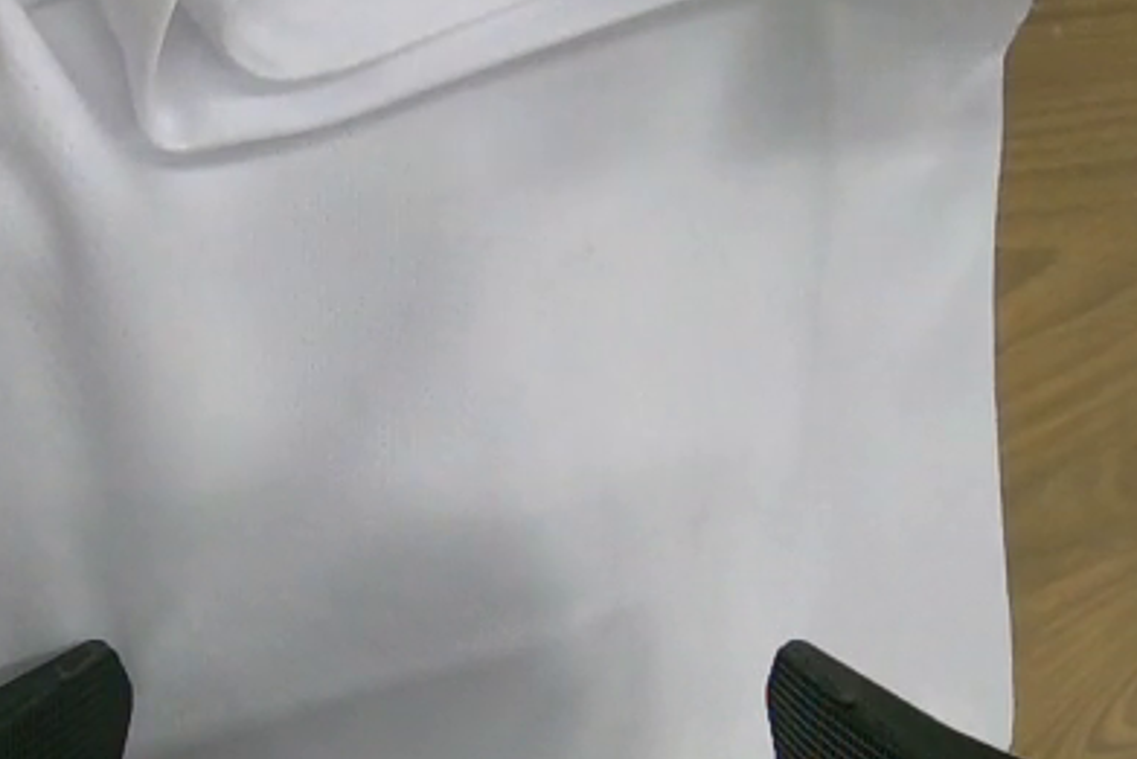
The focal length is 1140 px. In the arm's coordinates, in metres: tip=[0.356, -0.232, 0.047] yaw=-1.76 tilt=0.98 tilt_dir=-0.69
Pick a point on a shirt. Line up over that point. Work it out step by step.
Shirt: pixel (481, 452)
Where the gripper would land: (362, 648)
Offset right in the image ≈ 0.019 m
Offset up in the image ≈ 0.028 m
Image right, in the arm's axes = (cos(yaw), sin(yaw)) = (cos(-1.76), sin(-1.76)) = (-0.188, -0.982)
Image up, in the arm's axes = (-sin(yaw), cos(yaw)) = (0.982, -0.188)
Move = offset right × image right + offset up × image up = 0.019 × (-0.188, -0.982) + 0.028 × (0.982, -0.188) = (0.024, -0.024) m
Goal = tip + move = (0.356, -0.232) + (0.024, -0.024) = (0.380, -0.256) m
Distance to move = √(0.024² + (-0.024)²) = 0.034 m
Lined up to begin with (within 0.02 m)? 0.034 ≥ 0.02, so no
